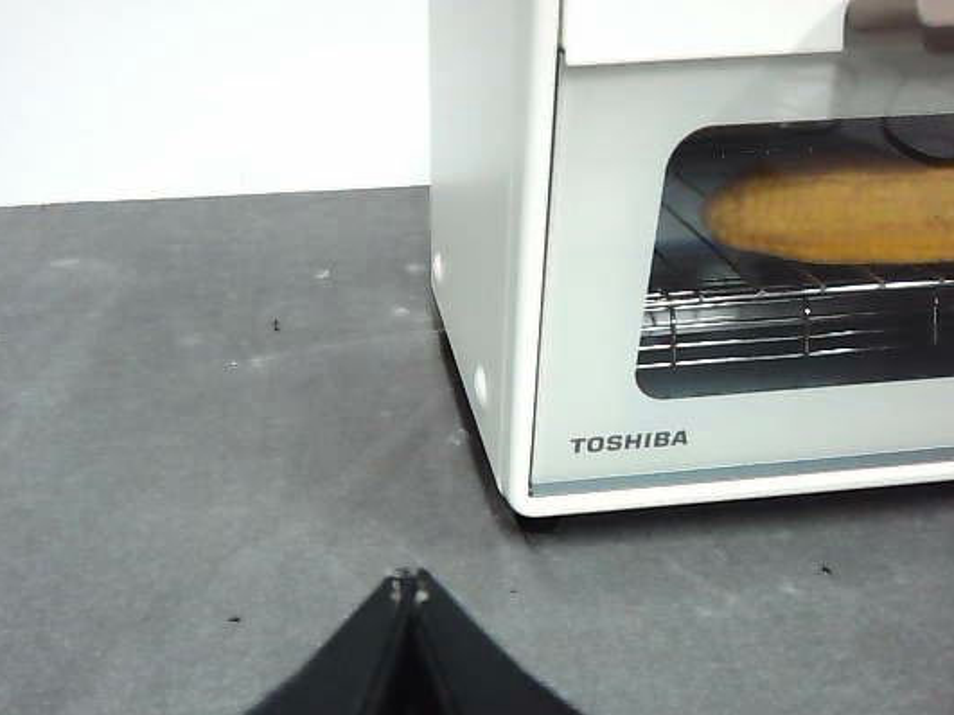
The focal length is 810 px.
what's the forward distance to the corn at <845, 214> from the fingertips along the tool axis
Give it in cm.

14.1 cm.

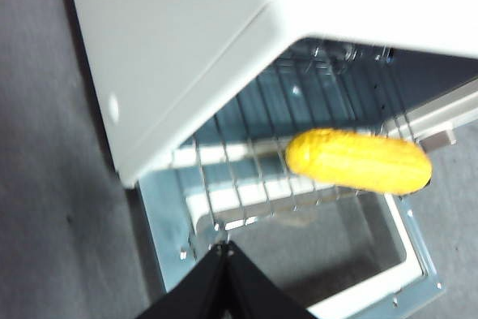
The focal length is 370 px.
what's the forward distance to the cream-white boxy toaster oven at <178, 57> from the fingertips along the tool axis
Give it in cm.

5.8 cm.

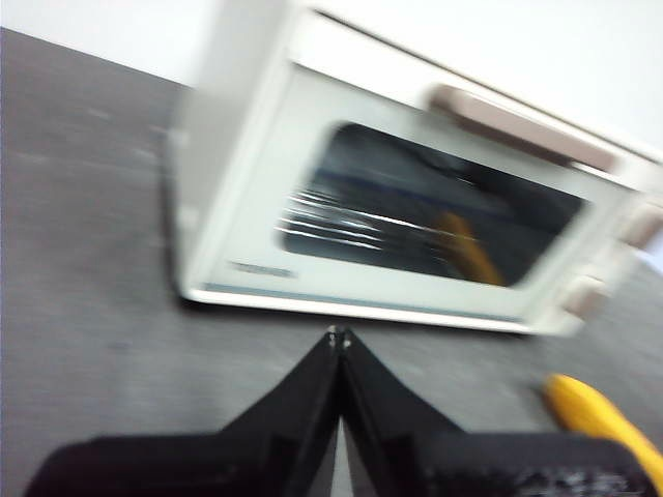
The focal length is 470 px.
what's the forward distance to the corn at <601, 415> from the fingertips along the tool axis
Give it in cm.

18.0 cm.

